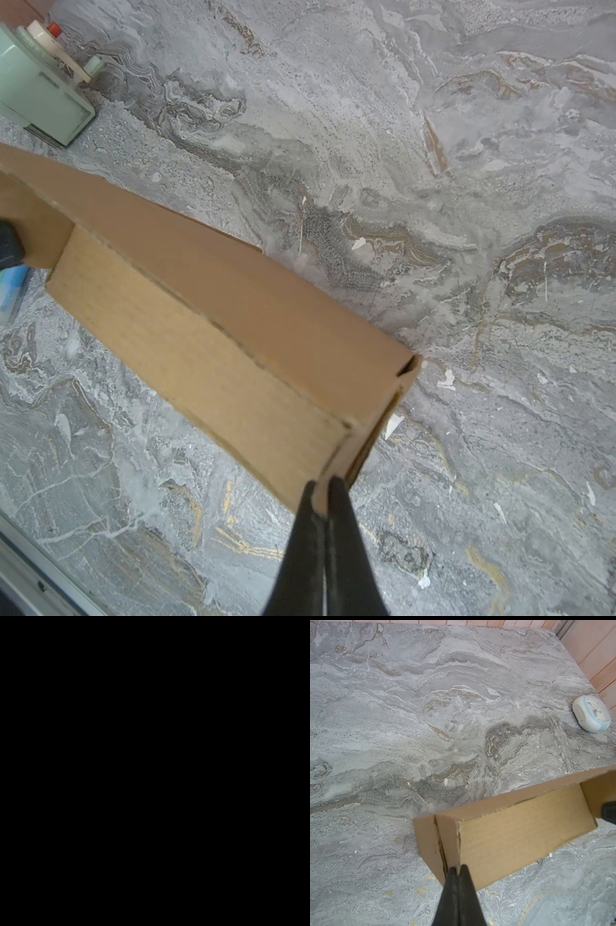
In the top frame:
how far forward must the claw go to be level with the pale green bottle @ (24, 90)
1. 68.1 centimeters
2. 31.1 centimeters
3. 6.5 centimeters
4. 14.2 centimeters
2
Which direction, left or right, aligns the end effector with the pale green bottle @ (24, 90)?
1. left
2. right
1
